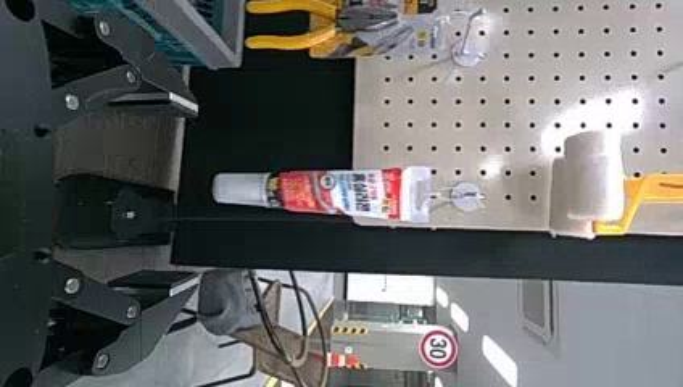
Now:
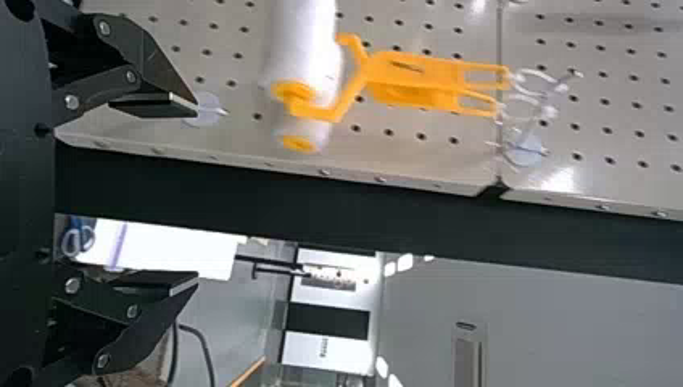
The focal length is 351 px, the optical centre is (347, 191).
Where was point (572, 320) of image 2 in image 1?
hidden
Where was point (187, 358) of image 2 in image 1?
[275, 304]
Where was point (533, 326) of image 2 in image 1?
hidden
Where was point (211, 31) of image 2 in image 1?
[458, 128]
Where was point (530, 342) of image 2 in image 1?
hidden
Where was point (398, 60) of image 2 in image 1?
[668, 181]
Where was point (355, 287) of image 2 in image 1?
hidden
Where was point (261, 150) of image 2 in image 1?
[515, 224]
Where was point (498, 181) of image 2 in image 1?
out of view
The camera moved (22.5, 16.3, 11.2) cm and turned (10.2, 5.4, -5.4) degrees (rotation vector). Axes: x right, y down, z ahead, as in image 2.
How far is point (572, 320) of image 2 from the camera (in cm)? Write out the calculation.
Same point in image 1: hidden, so can't triangulate
Estimated depth ≈ 309.3 cm
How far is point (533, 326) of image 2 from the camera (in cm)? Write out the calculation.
Same point in image 1: hidden, so can't triangulate
Estimated depth ≈ 312.7 cm
